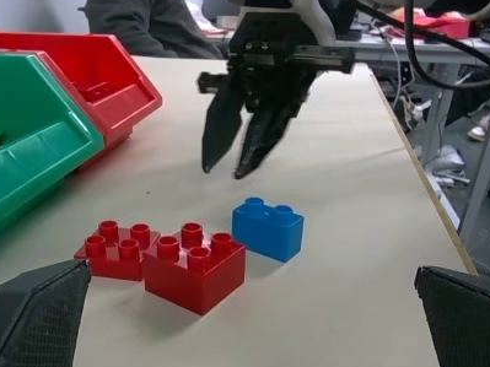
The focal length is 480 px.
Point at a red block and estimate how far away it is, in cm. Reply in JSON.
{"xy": [113, 251], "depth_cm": 23.2}
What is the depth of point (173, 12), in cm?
123.4
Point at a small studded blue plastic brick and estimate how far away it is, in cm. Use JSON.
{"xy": [268, 230], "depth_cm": 24.1}
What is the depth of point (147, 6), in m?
1.162
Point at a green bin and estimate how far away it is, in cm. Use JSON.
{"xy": [22, 146], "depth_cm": 25.5}
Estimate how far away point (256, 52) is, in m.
0.293
